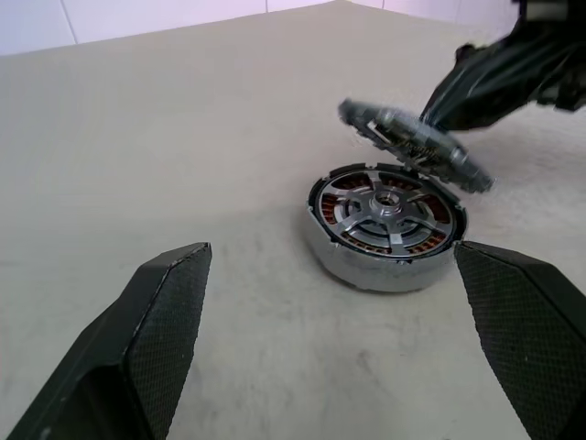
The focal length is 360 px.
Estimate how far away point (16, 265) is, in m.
0.188
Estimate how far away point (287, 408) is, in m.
0.134
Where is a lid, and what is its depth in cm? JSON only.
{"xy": [414, 145], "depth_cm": 16.4}
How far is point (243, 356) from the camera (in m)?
0.150
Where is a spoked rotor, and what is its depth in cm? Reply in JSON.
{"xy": [390, 203], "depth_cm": 19.0}
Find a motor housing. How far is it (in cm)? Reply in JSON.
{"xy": [373, 272], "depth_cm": 16.5}
